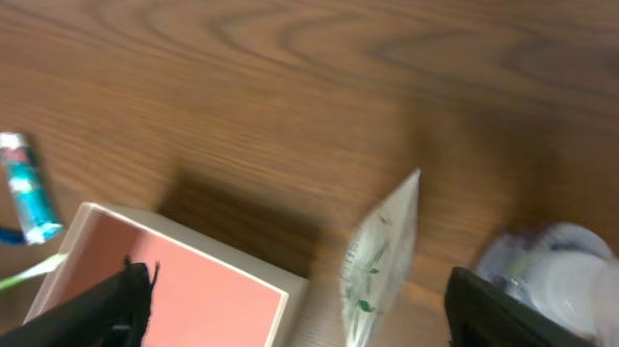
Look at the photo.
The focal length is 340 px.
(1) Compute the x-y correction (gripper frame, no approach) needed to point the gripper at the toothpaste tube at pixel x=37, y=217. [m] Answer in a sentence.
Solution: It's 0.303 meters to the left and 0.142 meters down in the gripper's frame.
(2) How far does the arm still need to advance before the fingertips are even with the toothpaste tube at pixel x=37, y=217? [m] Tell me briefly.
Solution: Roughly 0.256 meters.
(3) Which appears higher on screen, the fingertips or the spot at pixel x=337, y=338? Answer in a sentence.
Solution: The fingertips are higher in the shot.
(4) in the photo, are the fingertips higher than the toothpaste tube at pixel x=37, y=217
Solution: No.
